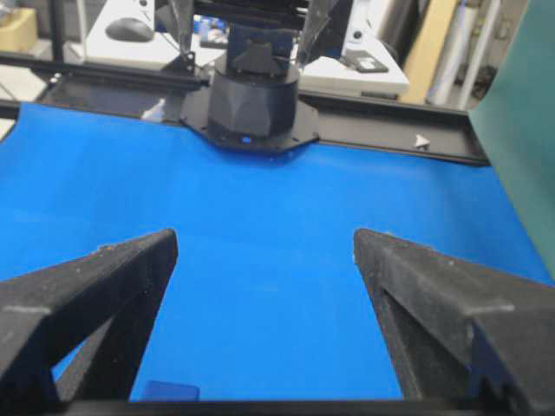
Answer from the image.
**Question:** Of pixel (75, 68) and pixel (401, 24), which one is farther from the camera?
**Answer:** Between pixel (401, 24) and pixel (75, 68), the one lying at greater depth is pixel (401, 24).

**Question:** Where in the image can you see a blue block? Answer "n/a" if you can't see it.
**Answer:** (171, 391)

